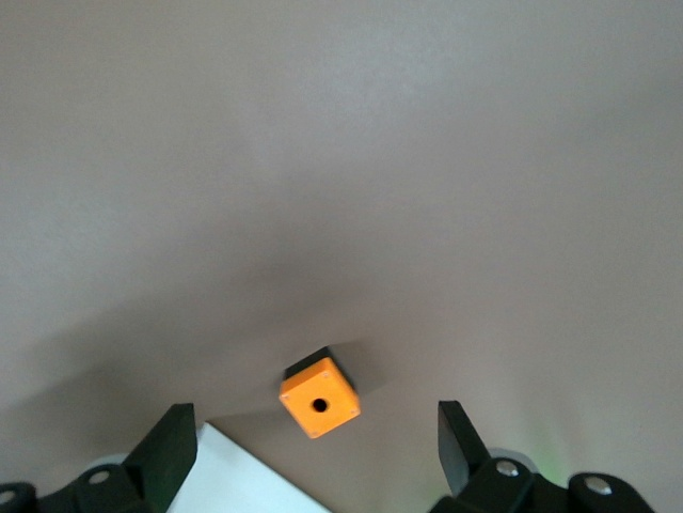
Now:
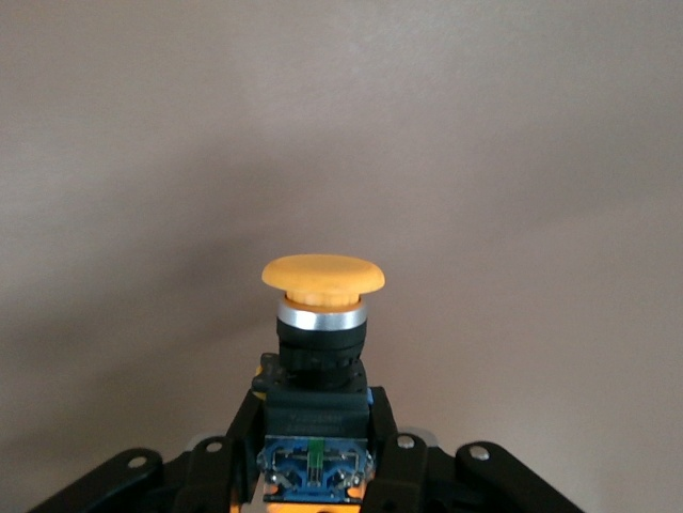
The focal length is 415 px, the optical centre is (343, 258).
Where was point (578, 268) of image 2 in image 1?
[483, 208]
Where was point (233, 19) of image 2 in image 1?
[227, 77]
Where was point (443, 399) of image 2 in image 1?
[403, 315]
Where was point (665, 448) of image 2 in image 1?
[585, 343]
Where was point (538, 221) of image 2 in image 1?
[445, 178]
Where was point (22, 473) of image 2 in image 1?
[124, 391]
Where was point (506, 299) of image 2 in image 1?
[434, 236]
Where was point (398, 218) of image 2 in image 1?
[348, 187]
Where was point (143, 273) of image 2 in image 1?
[189, 242]
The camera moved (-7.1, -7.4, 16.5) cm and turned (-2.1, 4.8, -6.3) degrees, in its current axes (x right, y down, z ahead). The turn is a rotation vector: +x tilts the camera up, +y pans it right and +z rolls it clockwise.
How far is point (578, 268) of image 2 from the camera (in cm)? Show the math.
Match in image 1: (483, 208)
Lens distortion: small
Corrected for the turn = (483, 208) rotated by (2.1, -4.8, 6.3) degrees = (451, 207)
Disparity in x = 451 - 578 = -127 px
Pixels from centre = 451 - 343 = 108 px
Depth = (focal length * move right - pixels from centre * move ahead) / disparity = (415 * (-7.1) - 108 * 16.5) / (-127) = (-2946.5 - 1782) / (-127) = -4728.5 / (-127) = 37.2 cm
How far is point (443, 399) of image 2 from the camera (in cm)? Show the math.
Match in image 1: (403, 315)
Lens distortion: small
Corrected for the turn = (403, 315) rotated by (2.1, -4.8, 6.3) degrees = (362, 303)
Disparity in y = 303 - 399 = -96 px
Pixels from centre = 303 - 258 = 45 px
Depth = (focal length * move down - pixels from centre * move ahead) / disparity = (415 * (-7.4) - 45 * 16.5) / (-96) = (-3071 - 742.5) / (-96) = -3813.5 / (-96) = 39.7 cm
